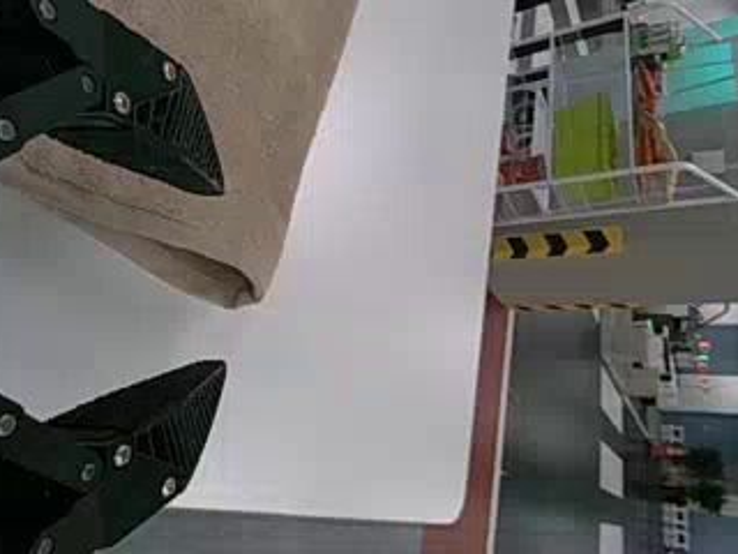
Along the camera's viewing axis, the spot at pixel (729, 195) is 5 feet out.
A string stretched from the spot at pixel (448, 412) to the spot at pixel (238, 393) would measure 1 foot.
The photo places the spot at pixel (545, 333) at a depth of 13 feet.
